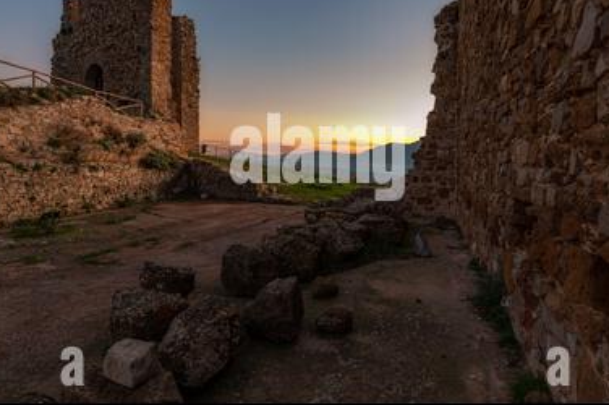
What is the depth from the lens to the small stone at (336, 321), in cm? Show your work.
Edges: (315, 322), (353, 322)
Physical size across the view ≈ 39.7 cm
Size in pixels = 353 - 315 = 38 px
Focal length ≈ 440 px
Depth = focal length × physical size / size in pixels = 440 × 39.7 / 38 = 459.7 cm
